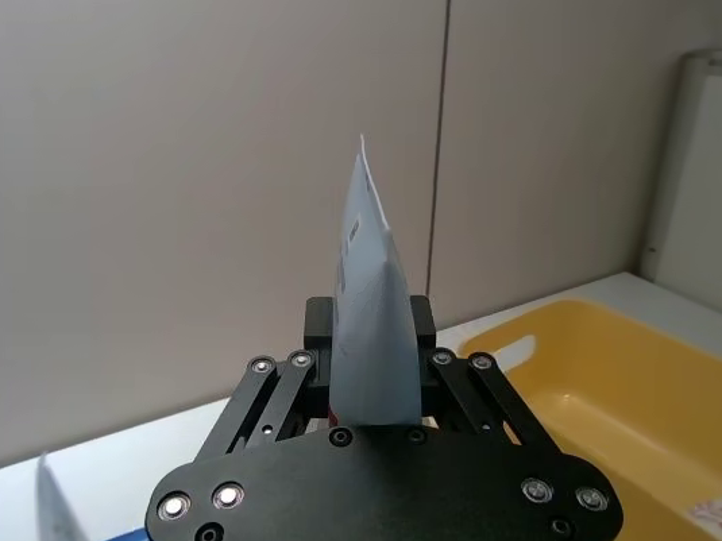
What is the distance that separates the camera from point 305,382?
0.150 metres

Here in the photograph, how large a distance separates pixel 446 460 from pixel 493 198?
64.0 cm

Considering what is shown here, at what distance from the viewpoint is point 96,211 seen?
44.3 cm

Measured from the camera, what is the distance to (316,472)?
4.47 inches

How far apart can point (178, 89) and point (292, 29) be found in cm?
11.8

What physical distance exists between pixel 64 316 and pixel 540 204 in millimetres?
622

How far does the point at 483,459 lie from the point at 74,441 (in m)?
0.526

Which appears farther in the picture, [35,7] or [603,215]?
[603,215]

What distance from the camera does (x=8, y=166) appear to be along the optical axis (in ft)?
1.285

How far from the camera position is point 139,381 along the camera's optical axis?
1.759 feet

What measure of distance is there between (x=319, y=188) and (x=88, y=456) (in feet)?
1.139

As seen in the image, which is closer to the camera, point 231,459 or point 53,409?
point 231,459

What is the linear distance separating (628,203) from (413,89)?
1.649 feet

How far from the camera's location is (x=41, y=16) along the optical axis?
1.196ft

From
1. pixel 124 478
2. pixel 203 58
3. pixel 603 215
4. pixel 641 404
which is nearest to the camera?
pixel 203 58

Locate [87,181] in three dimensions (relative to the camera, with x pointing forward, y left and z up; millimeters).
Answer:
(428, 226, 74)

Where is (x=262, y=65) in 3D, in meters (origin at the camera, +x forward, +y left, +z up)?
(0.473, 0.089, 0.186)

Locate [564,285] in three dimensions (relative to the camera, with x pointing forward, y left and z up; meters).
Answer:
(0.896, -0.341, -0.024)

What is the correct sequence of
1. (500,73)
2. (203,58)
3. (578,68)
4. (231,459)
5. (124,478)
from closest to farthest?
(231,459) < (203,58) < (124,478) < (500,73) < (578,68)

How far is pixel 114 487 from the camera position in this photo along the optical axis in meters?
0.474

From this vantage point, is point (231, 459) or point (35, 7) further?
point (35, 7)

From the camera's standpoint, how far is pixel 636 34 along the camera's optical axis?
0.716 m

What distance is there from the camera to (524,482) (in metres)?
0.109
